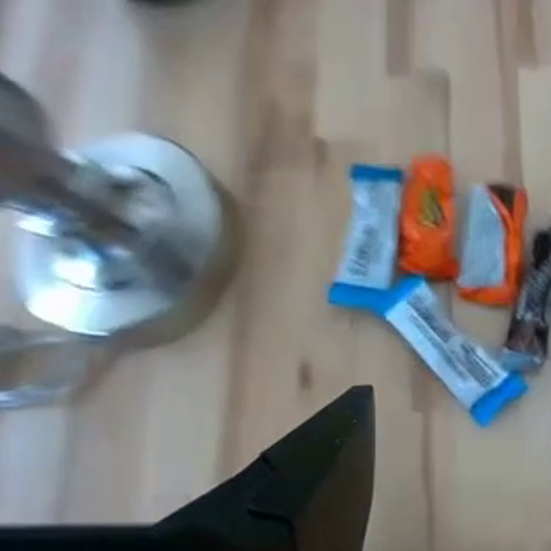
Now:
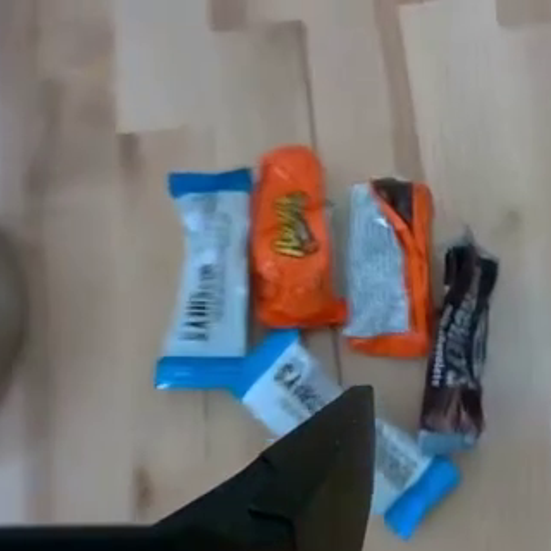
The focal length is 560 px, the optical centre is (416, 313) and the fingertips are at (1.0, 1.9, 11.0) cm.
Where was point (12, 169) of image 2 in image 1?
[241, 157]
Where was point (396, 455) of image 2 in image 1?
[485, 367]
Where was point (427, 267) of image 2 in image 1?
[520, 243]
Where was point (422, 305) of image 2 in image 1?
[514, 267]
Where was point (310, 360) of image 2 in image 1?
[432, 296]
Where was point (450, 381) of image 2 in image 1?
[528, 317]
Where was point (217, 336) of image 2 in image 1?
[372, 273]
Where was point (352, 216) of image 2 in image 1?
[471, 205]
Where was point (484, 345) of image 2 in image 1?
out of view
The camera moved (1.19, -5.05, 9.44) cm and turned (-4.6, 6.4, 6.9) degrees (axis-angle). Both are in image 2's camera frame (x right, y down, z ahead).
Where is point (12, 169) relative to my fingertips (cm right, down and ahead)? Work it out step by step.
In image 1: (241, 157)
Lens distortion: small
Corrected for the turn = (241, 157) rotated by (4.6, -6.4, -6.9) degrees = (142, 127)
Shift in x = 142 - 12 = 130 px
Pixels from centre = 142 - 416 = -274 px
Depth = (focal length * move right - pixels from centre * move ahead) / shift = (560 * 1.19 - (-274) * 9.44) / 130 = (666.4 - (-2586.56)) / 130 = 3252.96 / 130 = 25.0 cm
Right of the camera ≈ -18.3 cm
Down from the camera ≈ -6.6 cm
From the fingertips = (right, down, depth) - fingertips = (-18.3, -6.6, 25.0) - (1.0, 1.9, 11.0) = (-19.3, -8.5, 14.0) cm
Would closing now pinch that exact spot? no
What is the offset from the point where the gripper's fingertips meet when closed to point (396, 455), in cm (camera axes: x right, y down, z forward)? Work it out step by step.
In image 1: (485, 367)
Lens distortion: small
Corrected for the turn = (485, 367) rotated by (4.6, -6.4, -6.9) degrees = (425, 317)
Shift in y = 317 - 455 = -138 px
Pixels from centre = 317 - 313 = 4 px
Depth = (focal length * move down - pixels from centre * move ahead) / shift = (560 * (-5.05) - 4 * 9.44) / (-138) = (-2828 - 37.76) / (-138) = -2865.76 / (-138) = 20.8 cm
Right of the camera = (x - centre x) * depth / focal length = (396 - 416) * 20.8 / 560 = -0.7 cm
Down from the camera = (y - centre y) * depth / focal length = (455 - 313) * 20.8 / 560 = 5.3 cm
From the fingertips = (right, down, depth) - fingertips = (-0.7, 5.3, 20.8) - (1.0, 1.9, 11.0) = (-1.7, 3.4, 9.8) cm
Would closing now pinch that exact spot? no
